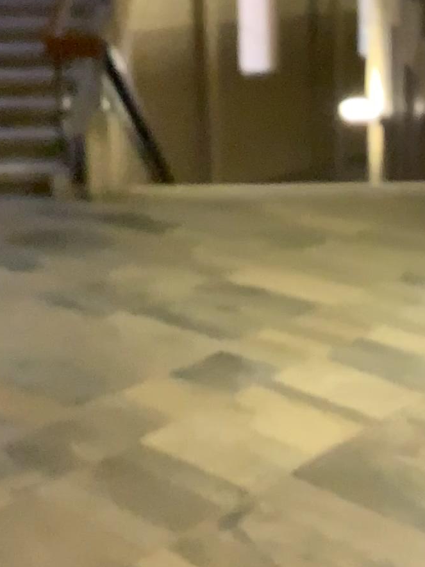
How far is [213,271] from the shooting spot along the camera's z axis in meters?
4.64

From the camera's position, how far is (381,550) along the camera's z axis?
8.18ft

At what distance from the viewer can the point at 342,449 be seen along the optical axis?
2.97 meters

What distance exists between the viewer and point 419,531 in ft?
8.40

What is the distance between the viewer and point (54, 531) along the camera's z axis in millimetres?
2627

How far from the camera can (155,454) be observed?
2.99 m

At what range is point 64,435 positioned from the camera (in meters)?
3.12

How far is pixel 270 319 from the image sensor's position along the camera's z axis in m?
4.01
